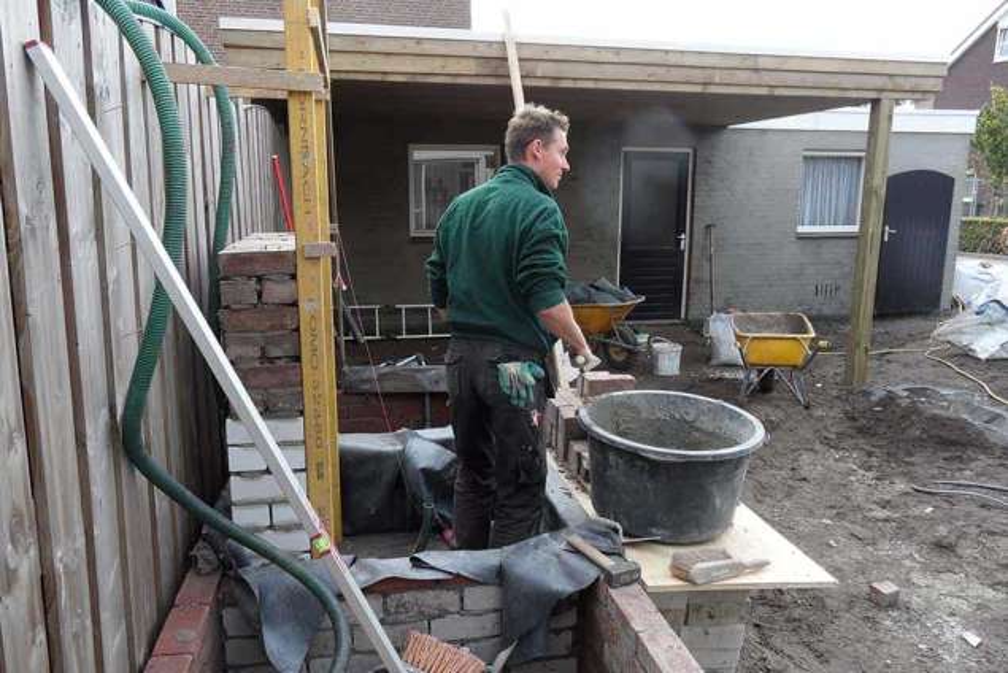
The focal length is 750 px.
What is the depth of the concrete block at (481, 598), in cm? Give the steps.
Edge pixels: (462, 598), (500, 598)
Physical size: about 12.8 cm
Apparent size = 500 - 462 = 38 px
Distance from the camera = focal length * physical size / apparent size = 750 * 12.8 / 38 = 252.6 cm
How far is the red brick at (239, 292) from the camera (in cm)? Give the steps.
Edge pixels: (219, 292), (258, 292)
Physical size: about 12.7 cm
Apparent size = 258 - 219 = 39 px
Distance from the camera = focal length * physical size / apparent size = 750 * 12.7 / 39 = 244.2 cm
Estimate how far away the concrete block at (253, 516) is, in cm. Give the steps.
Edge pixels: (232, 518), (270, 516)
Physical size: about 13.3 cm
Apparent size = sqrt((270 - 232)^2 + (518 - 516)^2) = 38 px
Distance from the camera = focal length * physical size / apparent size = 750 * 13.3 / 38 = 262.5 cm
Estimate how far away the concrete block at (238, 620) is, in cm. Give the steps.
Edge pixels: (222, 622), (257, 622)
Physical size: about 11.3 cm
Apparent size = 257 - 222 = 35 px
Distance from the camera = focal length * physical size / apparent size = 750 * 11.3 / 35 = 242.1 cm
